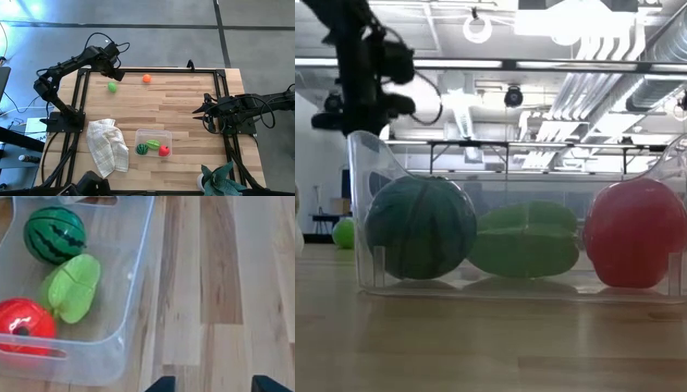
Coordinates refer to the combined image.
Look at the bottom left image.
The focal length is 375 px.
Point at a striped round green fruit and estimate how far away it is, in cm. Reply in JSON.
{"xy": [54, 234], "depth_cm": 36.1}
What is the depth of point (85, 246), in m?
0.429
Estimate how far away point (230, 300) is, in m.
0.394
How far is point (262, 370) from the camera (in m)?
0.347
